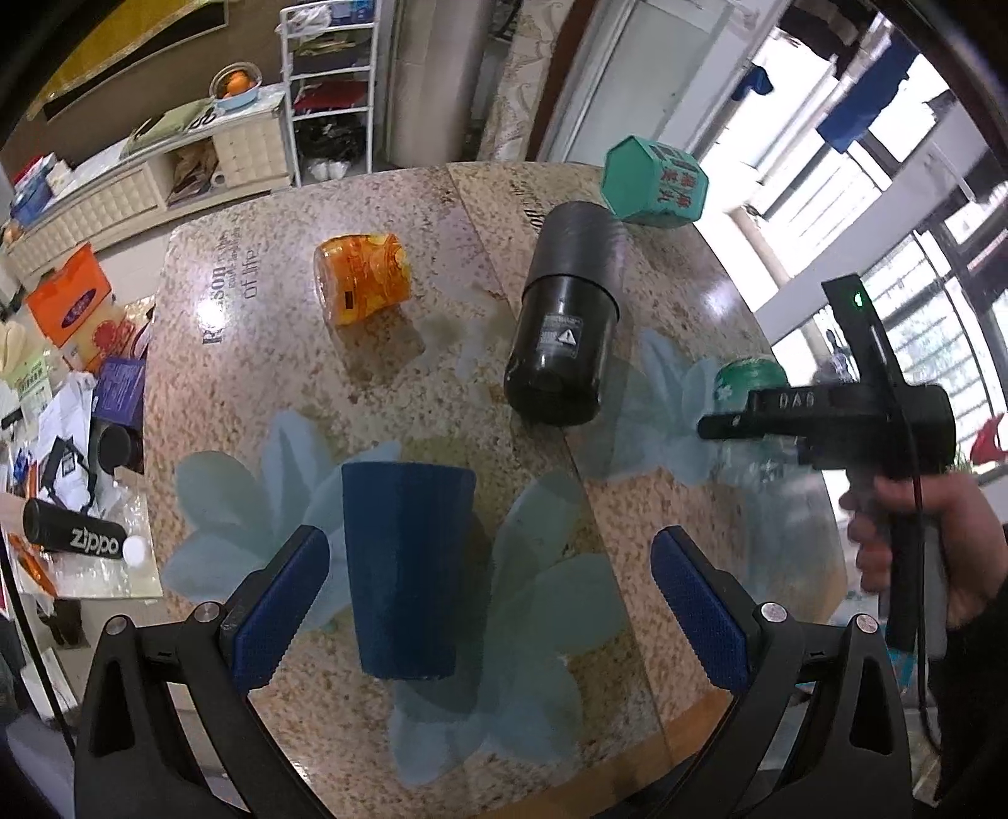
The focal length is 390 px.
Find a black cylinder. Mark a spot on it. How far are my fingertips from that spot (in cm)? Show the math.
Where the fingertips would meet: at (495, 519), depth ≈ 13.1 cm
Black cylinder: at (567, 322), depth ≈ 22.9 cm
Forward = object depth − fingertip depth = 22.9 − 13.1 = 9.8 cm
Right of the fingertips ≈ 4.4 cm
Down from the fingertips ≈ -9.4 cm
Distance = √(forward² + right² + down²) = √(9.8² + 4.4² + (-9.4)²) = 14.3 cm
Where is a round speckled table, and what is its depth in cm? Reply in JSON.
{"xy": [265, 353], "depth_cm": 25.1}
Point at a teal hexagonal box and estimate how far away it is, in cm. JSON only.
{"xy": [656, 180], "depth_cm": 31.4}
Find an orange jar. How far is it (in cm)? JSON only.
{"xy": [363, 278], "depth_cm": 22.7}
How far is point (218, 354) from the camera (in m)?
0.242
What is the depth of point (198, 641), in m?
0.052
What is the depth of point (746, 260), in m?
1.800
